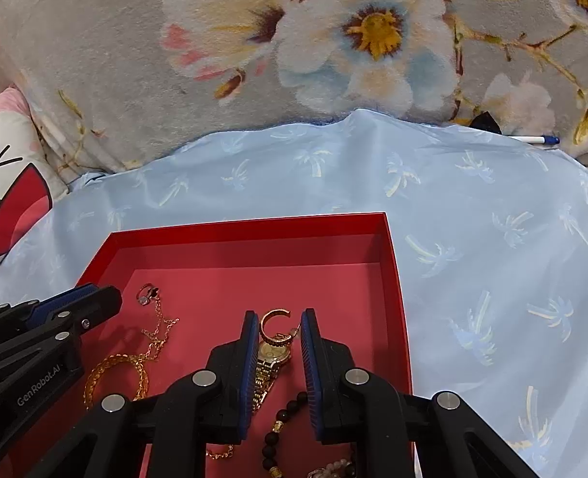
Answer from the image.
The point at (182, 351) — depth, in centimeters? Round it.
20 centimeters
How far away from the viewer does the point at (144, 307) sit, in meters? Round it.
0.23 meters
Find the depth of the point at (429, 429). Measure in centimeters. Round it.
6 centimeters
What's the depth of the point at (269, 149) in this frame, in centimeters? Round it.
36 centimeters
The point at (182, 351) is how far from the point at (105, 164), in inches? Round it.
18 inches
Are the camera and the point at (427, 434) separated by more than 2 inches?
Yes
